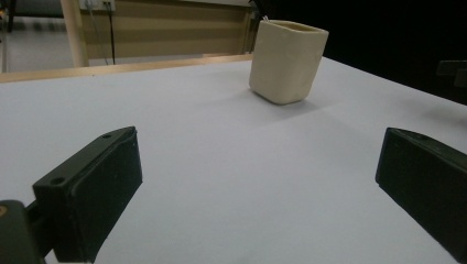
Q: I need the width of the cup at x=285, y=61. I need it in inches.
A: around 3.9 inches
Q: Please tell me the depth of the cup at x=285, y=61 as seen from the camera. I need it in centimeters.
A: around 32.2 centimeters
